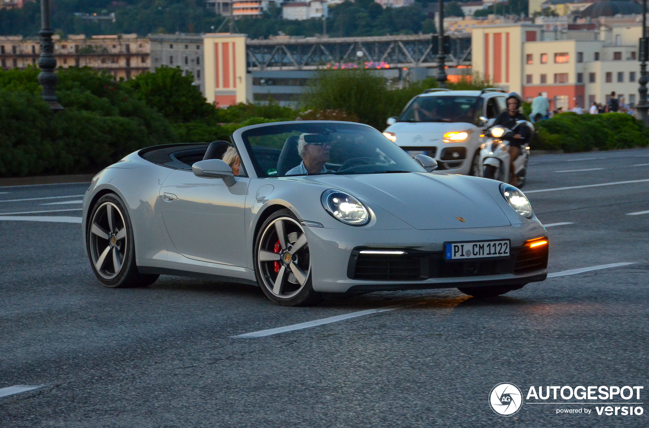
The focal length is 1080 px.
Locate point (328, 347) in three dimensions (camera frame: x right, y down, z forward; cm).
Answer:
(2, 68, 546)

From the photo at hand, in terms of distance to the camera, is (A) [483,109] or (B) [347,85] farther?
(B) [347,85]

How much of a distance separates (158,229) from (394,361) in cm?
324

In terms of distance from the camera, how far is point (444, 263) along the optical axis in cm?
650

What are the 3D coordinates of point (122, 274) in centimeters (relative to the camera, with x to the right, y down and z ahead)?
(-152, 45, 809)

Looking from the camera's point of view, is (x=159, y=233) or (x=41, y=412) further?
(x=159, y=233)

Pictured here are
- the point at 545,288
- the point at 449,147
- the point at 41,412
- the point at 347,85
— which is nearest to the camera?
the point at 41,412

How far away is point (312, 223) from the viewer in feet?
21.8

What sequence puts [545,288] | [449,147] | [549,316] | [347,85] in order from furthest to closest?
[347,85], [449,147], [545,288], [549,316]

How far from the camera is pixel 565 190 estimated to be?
712 inches

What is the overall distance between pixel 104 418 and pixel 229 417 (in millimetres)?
499

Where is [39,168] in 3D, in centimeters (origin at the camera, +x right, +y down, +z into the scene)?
(-616, -97, 2323)

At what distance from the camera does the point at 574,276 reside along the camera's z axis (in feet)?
26.9

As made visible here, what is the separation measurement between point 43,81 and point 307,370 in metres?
20.7

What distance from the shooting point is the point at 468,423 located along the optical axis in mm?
4055

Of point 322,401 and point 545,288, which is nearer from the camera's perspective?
point 322,401

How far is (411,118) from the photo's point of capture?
2017 centimetres

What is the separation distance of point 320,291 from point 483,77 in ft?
137

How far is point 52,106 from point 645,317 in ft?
65.8

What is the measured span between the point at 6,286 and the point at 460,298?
3.50 metres

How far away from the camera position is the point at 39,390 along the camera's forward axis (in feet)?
15.5

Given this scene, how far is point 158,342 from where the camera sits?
580cm

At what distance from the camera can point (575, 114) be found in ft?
135
